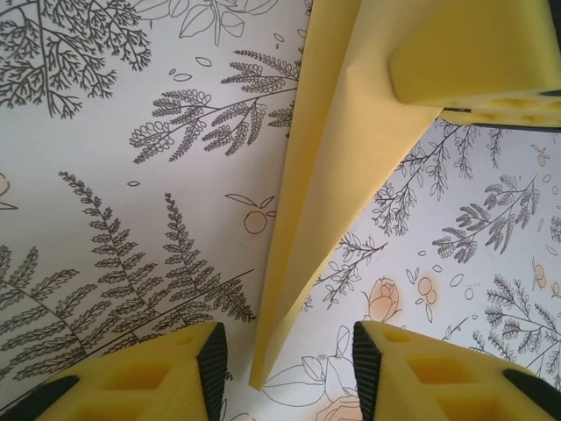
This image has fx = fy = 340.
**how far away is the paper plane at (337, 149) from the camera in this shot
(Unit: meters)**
0.100

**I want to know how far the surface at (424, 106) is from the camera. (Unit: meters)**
0.100

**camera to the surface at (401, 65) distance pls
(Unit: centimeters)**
9.6

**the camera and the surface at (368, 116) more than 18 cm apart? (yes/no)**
No

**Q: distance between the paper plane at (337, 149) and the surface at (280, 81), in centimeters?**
4.8

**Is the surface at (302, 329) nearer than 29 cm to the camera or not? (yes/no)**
Yes

